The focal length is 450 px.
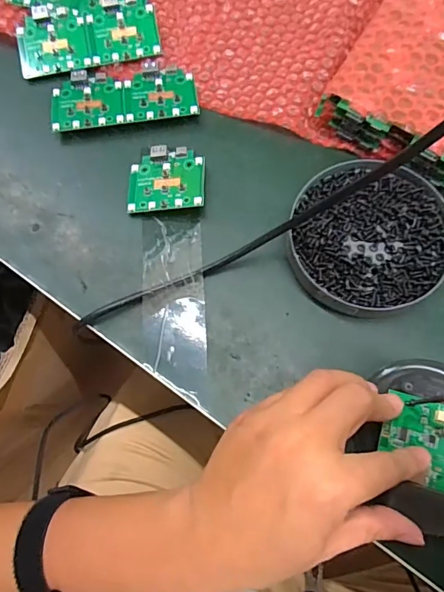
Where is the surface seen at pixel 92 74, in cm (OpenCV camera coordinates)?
(-10.7, -18.3, 37.9)

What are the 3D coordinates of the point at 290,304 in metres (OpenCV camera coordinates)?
(0.050, 0.006, 0.325)

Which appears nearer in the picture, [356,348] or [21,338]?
[356,348]

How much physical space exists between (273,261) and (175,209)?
8.5 centimetres

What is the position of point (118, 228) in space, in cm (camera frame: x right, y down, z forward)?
(-7.9, -5.2, 34.5)

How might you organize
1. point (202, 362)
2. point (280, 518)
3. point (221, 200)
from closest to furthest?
point (280, 518), point (202, 362), point (221, 200)

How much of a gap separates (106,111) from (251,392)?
0.821ft

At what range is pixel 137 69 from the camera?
1.259ft

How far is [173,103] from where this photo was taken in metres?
0.367

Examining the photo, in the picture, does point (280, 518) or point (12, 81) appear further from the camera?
point (12, 81)

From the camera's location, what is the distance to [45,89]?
1.271ft

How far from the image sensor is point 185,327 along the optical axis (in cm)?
31.6

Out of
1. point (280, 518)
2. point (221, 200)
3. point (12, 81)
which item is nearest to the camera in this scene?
point (280, 518)

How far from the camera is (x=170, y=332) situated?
1.036 ft

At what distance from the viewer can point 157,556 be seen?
0.241m

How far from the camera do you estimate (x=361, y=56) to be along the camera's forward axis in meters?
0.342

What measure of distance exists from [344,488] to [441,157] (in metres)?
0.239

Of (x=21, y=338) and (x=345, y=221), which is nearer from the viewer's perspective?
(x=345, y=221)

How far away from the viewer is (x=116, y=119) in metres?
0.361

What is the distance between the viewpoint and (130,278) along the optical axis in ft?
1.078

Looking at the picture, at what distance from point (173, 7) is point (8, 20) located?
0.141 meters

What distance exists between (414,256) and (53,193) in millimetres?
277

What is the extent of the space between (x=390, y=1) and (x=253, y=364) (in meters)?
0.304
